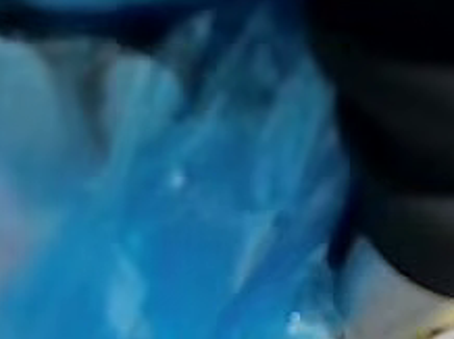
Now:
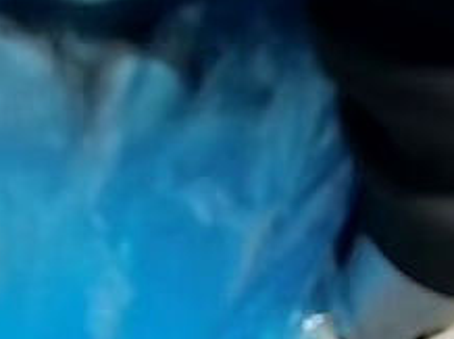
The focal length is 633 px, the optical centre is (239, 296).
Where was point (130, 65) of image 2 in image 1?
moved
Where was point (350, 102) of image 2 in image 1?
on the gripper
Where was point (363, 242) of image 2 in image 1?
on the gripper
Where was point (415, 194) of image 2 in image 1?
on the gripper
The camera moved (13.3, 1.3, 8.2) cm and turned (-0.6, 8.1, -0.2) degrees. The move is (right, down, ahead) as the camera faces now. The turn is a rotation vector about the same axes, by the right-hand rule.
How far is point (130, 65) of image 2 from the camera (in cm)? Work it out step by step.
Same point in image 1: it moved, so can't triangulate
Estimated depth: about 7.6 cm
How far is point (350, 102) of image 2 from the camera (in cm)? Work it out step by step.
Same point in image 1: it moves with the camera, so can't triangulate
Estimated depth: about 6.8 cm
